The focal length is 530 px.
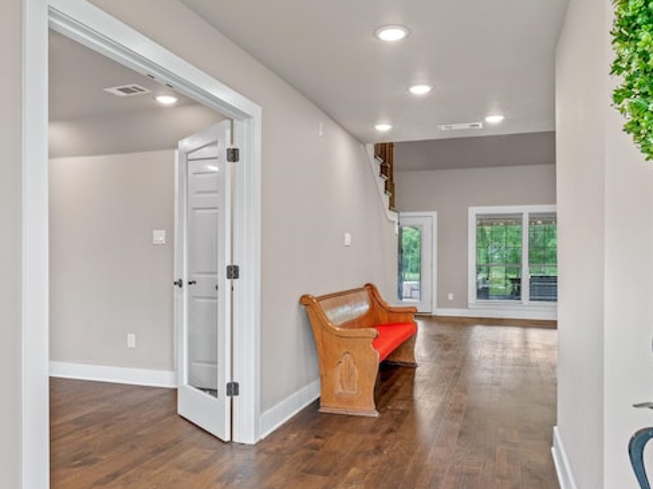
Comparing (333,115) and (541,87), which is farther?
(333,115)

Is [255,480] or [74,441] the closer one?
[255,480]

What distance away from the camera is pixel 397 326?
523cm

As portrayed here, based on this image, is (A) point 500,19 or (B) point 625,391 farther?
(A) point 500,19

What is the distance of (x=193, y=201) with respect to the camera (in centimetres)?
373

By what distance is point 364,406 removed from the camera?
12.4 ft

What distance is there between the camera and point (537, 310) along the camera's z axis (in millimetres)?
9183

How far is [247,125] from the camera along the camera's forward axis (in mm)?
3205

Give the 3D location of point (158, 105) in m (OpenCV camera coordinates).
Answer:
(-1.39, -1.15, 4.40)

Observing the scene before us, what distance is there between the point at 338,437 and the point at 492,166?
7251 millimetres

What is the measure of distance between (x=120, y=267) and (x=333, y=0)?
128 inches

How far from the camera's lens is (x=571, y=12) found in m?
2.39

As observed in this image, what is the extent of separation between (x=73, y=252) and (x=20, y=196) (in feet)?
11.6

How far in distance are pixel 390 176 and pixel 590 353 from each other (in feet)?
17.6

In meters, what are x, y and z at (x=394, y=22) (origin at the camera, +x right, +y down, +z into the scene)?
(0.35, -1.14, 2.72)

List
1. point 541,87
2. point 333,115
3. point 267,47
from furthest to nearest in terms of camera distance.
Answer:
point 333,115
point 541,87
point 267,47

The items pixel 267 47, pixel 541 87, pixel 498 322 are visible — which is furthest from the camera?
pixel 498 322

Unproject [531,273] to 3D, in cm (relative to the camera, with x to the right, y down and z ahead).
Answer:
(363, 53, 934)

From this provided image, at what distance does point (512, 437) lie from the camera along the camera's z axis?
10.7 feet

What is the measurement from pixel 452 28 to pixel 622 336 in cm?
189

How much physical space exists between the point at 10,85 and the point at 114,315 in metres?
3.47

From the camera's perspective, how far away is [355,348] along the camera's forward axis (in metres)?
3.77

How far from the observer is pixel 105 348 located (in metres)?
4.81
